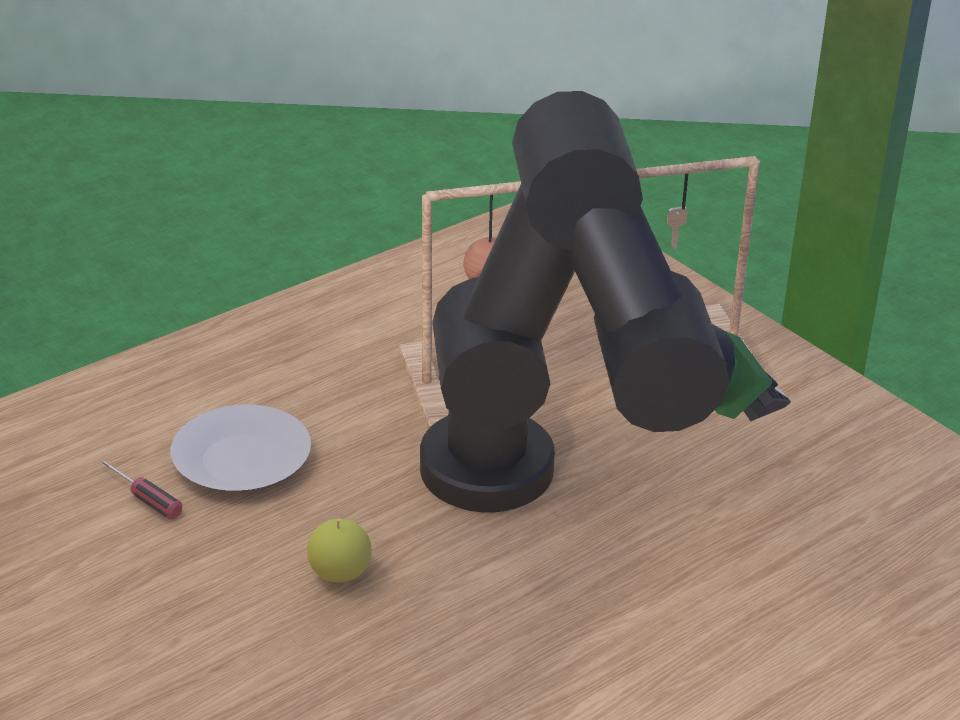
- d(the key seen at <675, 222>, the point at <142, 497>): 0.65 m
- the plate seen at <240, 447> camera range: 1.86 m
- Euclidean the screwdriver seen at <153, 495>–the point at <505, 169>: 2.52 m
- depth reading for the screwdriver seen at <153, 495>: 1.77 m
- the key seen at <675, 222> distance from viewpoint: 1.91 m
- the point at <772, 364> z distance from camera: 2.01 m
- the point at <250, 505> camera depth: 1.79 m
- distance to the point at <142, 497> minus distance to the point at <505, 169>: -2.40 m
